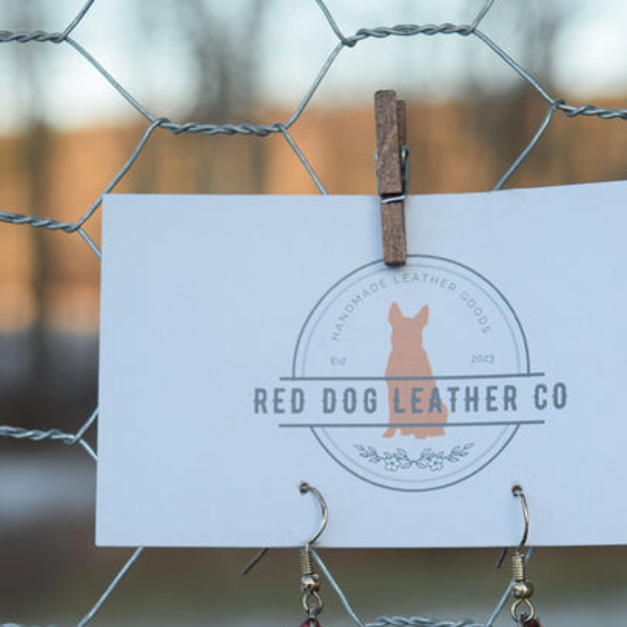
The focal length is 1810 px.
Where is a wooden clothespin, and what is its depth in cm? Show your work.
Location: (392, 174)
Opposite edges: (388, 91), (395, 267)
Size in the image = sqrt((395 - 388)**2 + (267 - 91)**2) = 176 px
Real size ~ 2.5 cm
Depth = focal length * real size / size in the image = 1810 * 2.5 / 176 = 25.7 cm
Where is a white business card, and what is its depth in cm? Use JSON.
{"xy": [412, 368], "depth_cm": 26.6}
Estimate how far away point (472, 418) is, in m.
0.265
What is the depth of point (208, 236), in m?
0.269
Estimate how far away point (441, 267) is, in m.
0.266
